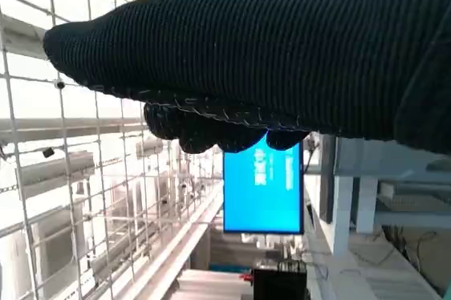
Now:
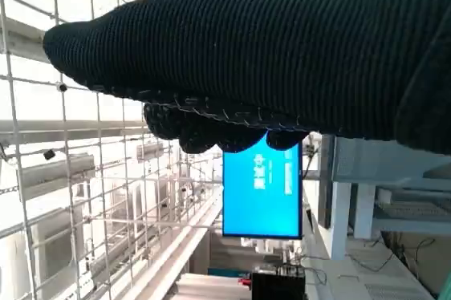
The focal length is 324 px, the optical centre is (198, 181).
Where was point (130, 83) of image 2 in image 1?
on the gripper
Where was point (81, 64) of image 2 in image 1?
on the gripper
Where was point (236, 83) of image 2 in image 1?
on the gripper
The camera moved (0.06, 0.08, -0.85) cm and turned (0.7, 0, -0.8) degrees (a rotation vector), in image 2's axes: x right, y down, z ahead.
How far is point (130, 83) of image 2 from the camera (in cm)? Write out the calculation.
In image 1: it moves with the camera, so can't triangulate
Depth ≈ 6.8 cm
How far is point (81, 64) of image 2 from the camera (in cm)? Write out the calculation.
In image 1: it moves with the camera, so can't triangulate
Depth ≈ 7.0 cm
